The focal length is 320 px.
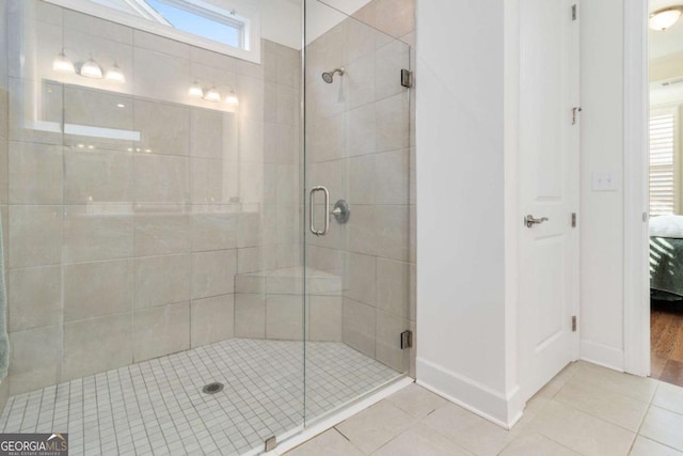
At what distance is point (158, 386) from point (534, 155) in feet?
7.67

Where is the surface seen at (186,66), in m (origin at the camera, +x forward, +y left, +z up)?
(2.18, 1.05, 1.08)

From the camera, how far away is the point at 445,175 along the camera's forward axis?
166 centimetres

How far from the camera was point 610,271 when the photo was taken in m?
1.90

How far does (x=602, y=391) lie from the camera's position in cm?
167

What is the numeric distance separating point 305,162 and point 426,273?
1039 mm

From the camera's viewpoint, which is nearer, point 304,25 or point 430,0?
point 430,0

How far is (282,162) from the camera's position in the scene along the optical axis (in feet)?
8.43

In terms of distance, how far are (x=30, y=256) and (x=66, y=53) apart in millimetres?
1119

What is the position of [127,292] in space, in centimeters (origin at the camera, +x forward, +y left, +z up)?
(200, 132, -40)

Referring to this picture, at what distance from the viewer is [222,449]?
1.31 meters

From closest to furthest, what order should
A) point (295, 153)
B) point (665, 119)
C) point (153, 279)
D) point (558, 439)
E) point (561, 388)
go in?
point (558, 439), point (561, 388), point (153, 279), point (295, 153), point (665, 119)

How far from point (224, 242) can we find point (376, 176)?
1.21 meters

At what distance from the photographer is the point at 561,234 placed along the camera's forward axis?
1874 millimetres

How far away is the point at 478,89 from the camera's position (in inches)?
59.3

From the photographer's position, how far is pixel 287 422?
146cm

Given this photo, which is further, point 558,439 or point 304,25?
point 304,25

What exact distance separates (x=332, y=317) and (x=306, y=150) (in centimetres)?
112

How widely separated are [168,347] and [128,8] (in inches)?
84.1

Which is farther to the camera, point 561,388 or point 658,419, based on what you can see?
point 561,388

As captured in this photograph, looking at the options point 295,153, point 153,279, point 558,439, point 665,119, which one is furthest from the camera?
point 665,119

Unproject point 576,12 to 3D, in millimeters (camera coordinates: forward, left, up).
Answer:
(1945, -1413, 1295)

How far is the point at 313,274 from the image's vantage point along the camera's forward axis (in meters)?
2.14
